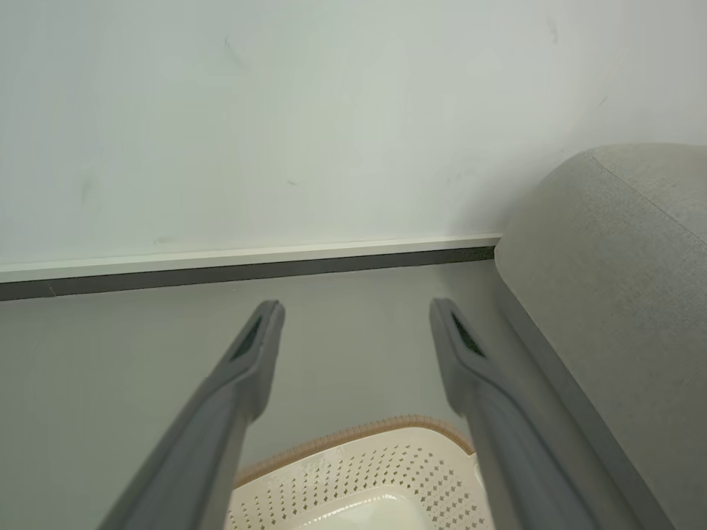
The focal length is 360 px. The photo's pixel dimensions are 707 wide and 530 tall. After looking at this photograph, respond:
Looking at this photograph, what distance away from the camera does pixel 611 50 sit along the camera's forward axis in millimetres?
543

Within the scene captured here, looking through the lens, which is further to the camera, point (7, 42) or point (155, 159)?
point (155, 159)

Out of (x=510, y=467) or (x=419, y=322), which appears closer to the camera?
(x=510, y=467)

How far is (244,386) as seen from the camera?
0.08m

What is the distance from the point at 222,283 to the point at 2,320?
0.33 m

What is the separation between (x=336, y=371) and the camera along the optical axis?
0.56 m

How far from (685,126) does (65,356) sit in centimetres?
115.5

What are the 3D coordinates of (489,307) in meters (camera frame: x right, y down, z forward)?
(0.265, 0.083, 0.703)

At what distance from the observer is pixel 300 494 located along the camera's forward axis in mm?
365

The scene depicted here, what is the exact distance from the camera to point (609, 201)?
1.459 feet

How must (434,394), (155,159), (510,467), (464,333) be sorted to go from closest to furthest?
(510,467), (464,333), (155,159), (434,394)

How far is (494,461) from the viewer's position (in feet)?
0.21

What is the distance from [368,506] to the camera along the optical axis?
42.8cm

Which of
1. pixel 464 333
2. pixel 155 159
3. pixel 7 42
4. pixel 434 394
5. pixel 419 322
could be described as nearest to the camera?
pixel 464 333

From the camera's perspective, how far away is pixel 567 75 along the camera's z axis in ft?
1.82

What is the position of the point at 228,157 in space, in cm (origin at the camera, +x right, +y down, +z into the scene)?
(-17.3, -14.9, 50.0)

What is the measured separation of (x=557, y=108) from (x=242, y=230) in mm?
550

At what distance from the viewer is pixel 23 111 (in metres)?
0.39

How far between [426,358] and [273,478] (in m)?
0.34

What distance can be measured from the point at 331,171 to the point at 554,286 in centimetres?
36.6

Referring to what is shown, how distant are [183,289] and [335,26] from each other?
0.47m

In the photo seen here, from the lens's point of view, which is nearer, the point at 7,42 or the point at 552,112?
the point at 7,42

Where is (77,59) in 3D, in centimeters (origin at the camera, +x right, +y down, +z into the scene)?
(-29.6, -22.2, 37.8)
